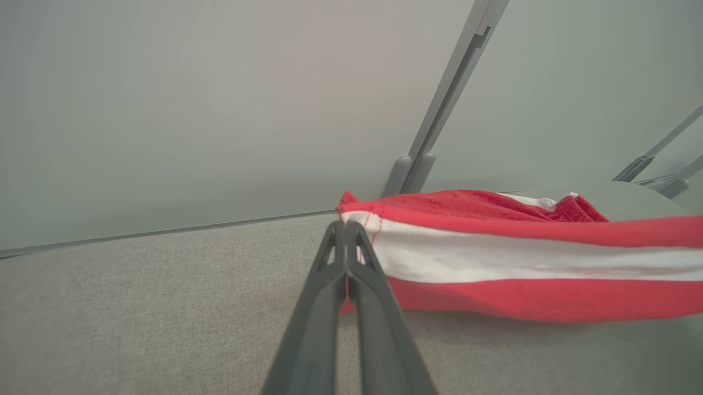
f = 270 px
Input: Estimate the distance from the camera to the surface at (234, 354). Reply in plain English.
Output: The distance from the camera to the surface at (234, 354) is 17.4 cm.
Input: More than 40 cm between the camera and the surface at (438, 354)? (yes/no)
Output: No.
Input: Between the surface at (234, 295) and the surface at (650, 339), which is at greater depth? Reply in plain English.
Output: When the surface at (234, 295) and the surface at (650, 339) are compared by camera distance, the farther is the surface at (650, 339).
Input: Along the viewing direction, how far away is the surface at (134, 376)? Reply in plain English.
Output: Along the camera's viewing axis, the surface at (134, 376) is 15.4 cm out.
